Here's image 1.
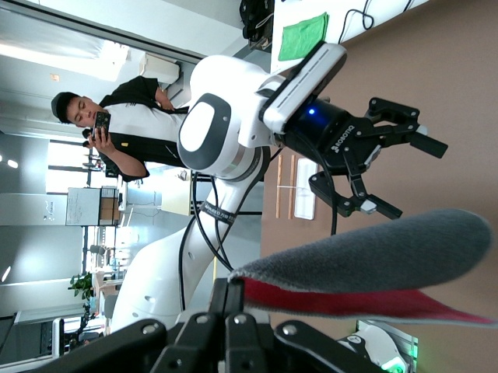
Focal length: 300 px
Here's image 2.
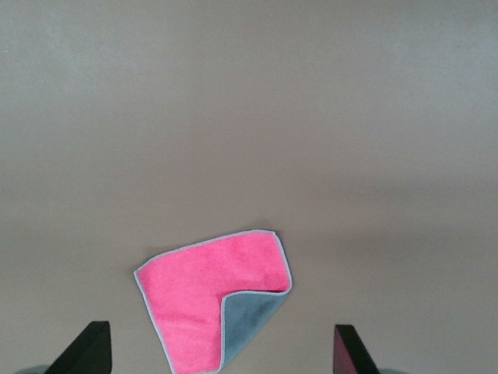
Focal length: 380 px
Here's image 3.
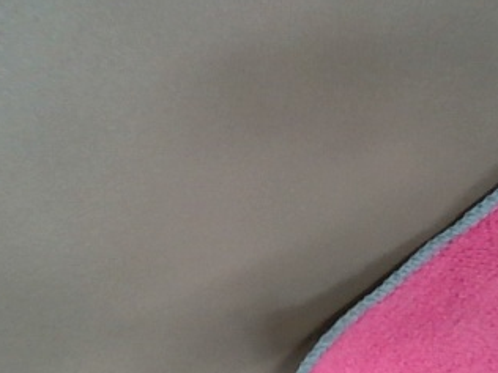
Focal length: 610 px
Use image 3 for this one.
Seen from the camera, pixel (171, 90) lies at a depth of 190 mm.
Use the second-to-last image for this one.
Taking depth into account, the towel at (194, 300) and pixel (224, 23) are 428 mm apart.
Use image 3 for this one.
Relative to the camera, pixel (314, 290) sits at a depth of 208 mm.
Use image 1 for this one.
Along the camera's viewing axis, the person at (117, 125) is 1856 mm out.
